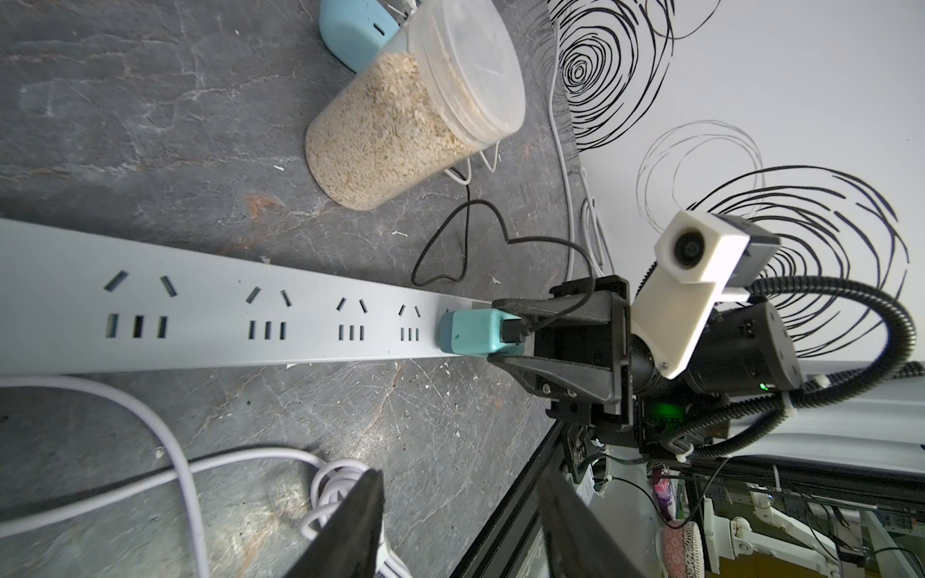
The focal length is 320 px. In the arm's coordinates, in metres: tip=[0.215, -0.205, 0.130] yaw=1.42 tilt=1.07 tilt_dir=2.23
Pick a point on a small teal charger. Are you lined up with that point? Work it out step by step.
Small teal charger: pixel (358, 25)
Where the gripper would land if lowered straight down: (278, 428)
Gap right in the image ≈ 0.010 m
Gap up in the image ≈ 0.231 m
Image right, in the arm's axes = (cos(yaw), sin(yaw)) = (cos(1.42), sin(1.42)) = (0.150, 0.989)
Image up, in the arm's axes = (-sin(yaw), cos(yaw)) = (-0.989, 0.150)
Move = gap right * image right + gap up * image up = 0.010 * (0.150, 0.989) + 0.231 * (-0.989, 0.150) = (-0.227, 0.045) m
New position = tip + move = (0.215, -0.205) + (-0.227, 0.045) = (-0.012, -0.160) m
Distance to move = sqrt((-0.227)^2 + 0.045^2) = 0.231 m
Lined up (within 0.02 m)? 0.231 >= 0.02, so no
